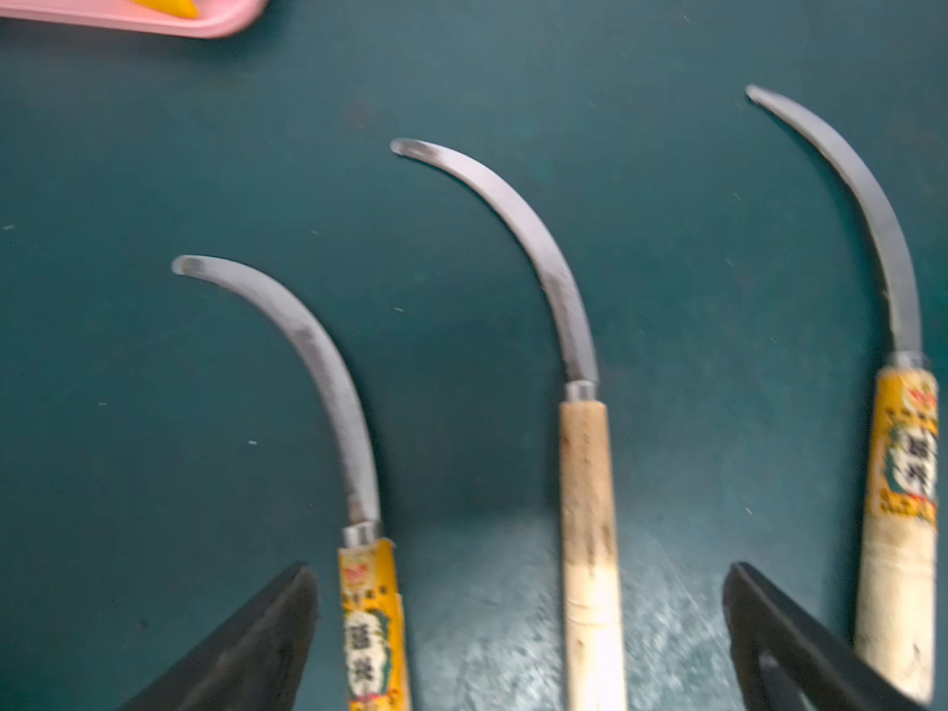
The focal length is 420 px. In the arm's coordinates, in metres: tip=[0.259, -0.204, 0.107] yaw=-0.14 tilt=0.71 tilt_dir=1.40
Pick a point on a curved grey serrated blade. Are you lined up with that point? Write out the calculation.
Curved grey serrated blade: at (501, 197)
Spot straight below the gripper: (512, 534)
Error right in the picture ~ -0.007 m
Error up in the picture ~ 0.158 m
Picture right, in the arm's axes = (cos(yaw), sin(yaw)) = (cos(-0.14), sin(-0.14)) = (0.990, -0.140)
Picture up, in the arm's axes = (-sin(yaw), cos(yaw)) = (0.140, 0.990)
Move = error right * picture right + error up * picture up = -0.007 * (0.990, -0.140) + 0.158 * (0.140, 0.990) = (0.015, 0.157) m
Goal = tip + move = (0.259, -0.204) + (0.015, 0.157) = (0.274, -0.047) m
Distance to move = sqrt(0.015**2 + 0.157**2) = 0.158 m
Lined up (within 0.02 m)? 0.158 >= 0.02, so no
